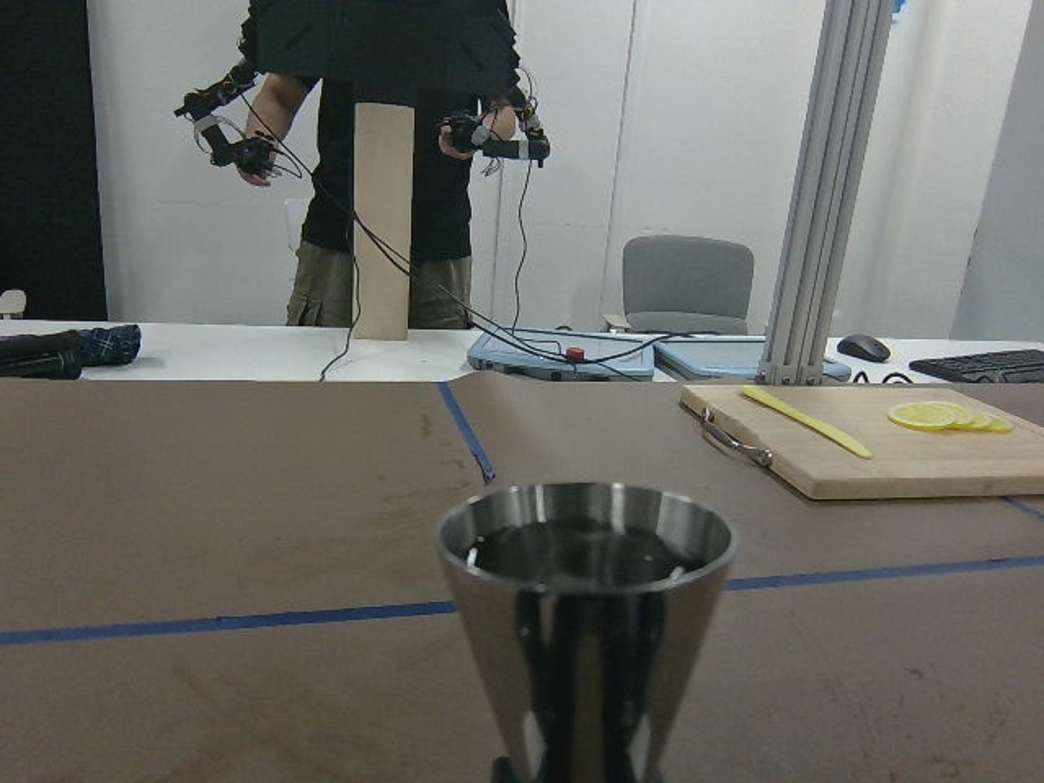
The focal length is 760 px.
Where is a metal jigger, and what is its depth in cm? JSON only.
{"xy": [604, 627], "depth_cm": 17.3}
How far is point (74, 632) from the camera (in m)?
0.35
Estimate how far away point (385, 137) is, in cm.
126.1
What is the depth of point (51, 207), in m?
2.15
